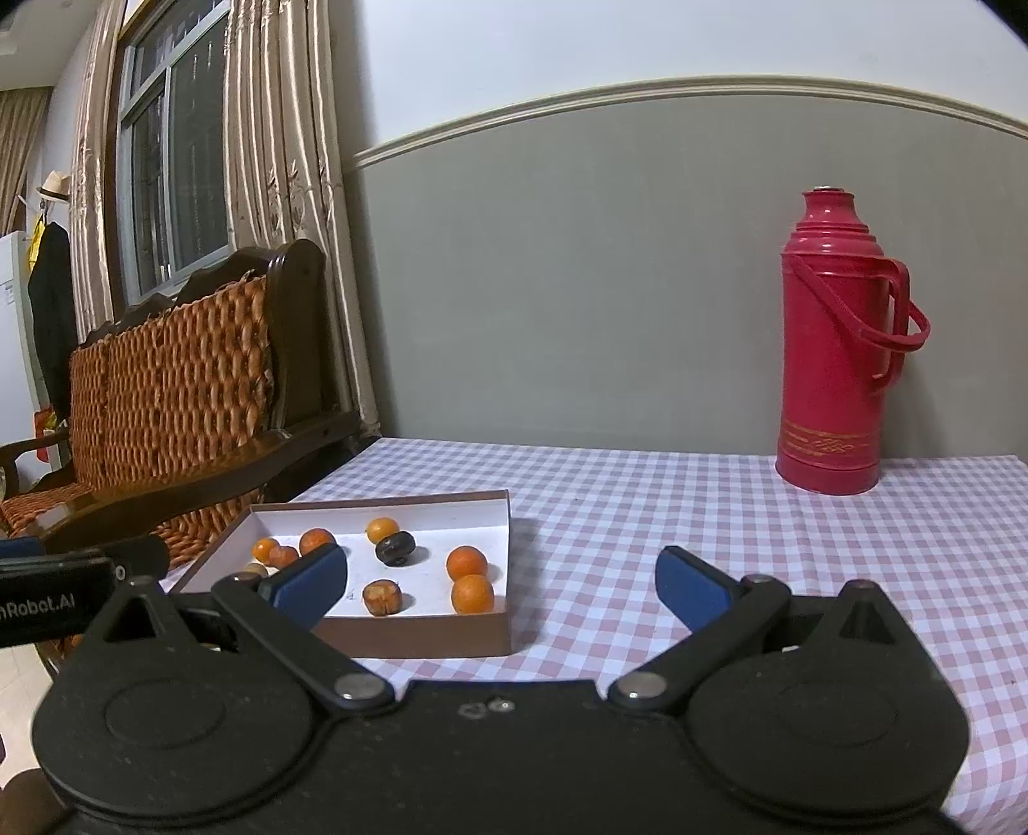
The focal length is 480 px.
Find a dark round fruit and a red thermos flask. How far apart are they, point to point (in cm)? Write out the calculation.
Dark round fruit: at (394, 549), depth ≈ 46.8 cm
Red thermos flask: at (843, 354), depth ≈ 43.4 cm
Difference across the image ≈ 53.5 cm
Depth difference = 46.8 - 43.4 = 3.4 cm
Straight-line distance = √(difference across the image² + depth difference²) = √(53.5² + 3.4²) = 53.6 cm
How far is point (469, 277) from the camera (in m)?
0.773
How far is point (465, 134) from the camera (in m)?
0.689
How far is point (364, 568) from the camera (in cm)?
47.6
